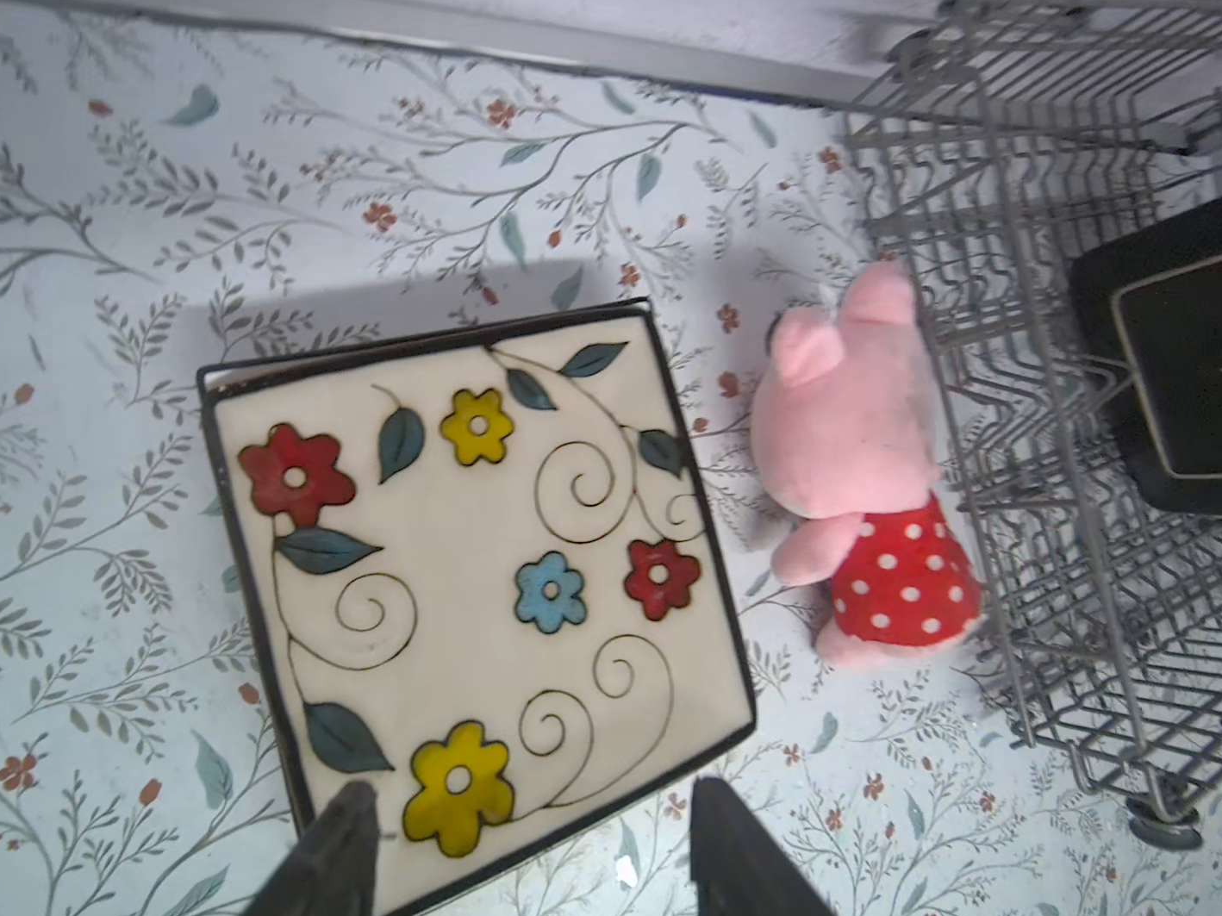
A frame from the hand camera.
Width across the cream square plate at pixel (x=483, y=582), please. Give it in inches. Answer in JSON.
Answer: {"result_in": 8.4}
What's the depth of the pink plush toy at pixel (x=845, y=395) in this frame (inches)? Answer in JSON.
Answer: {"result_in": 11.4}
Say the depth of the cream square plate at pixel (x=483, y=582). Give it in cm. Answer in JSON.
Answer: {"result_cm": 26.4}
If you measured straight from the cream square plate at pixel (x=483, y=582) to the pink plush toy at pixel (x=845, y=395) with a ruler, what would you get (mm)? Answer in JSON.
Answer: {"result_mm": 199}
